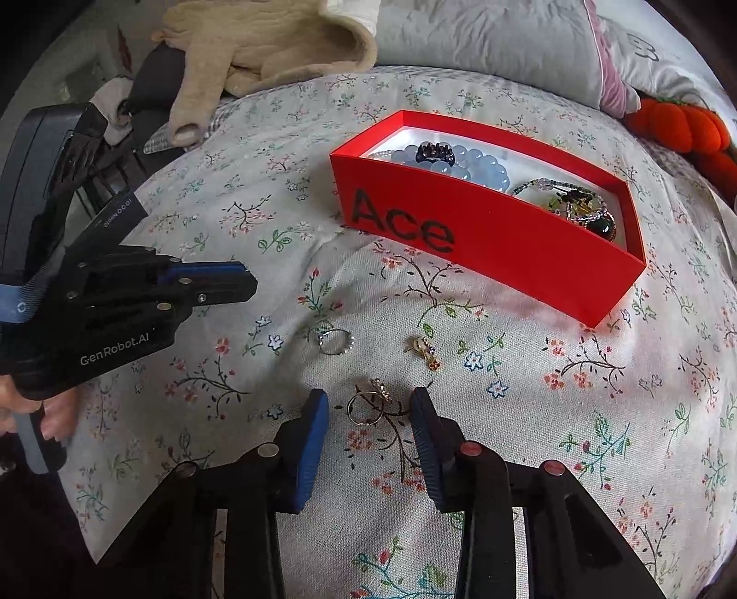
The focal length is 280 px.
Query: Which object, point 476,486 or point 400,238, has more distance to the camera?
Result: That's point 400,238.
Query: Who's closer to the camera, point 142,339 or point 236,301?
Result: The closer one is point 142,339.
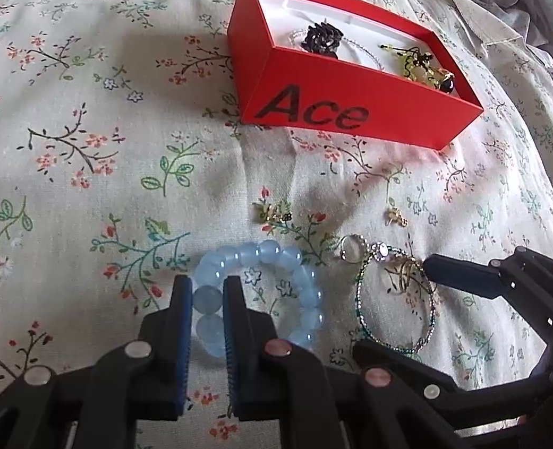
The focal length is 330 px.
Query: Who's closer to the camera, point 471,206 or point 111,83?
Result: The closer one is point 111,83.
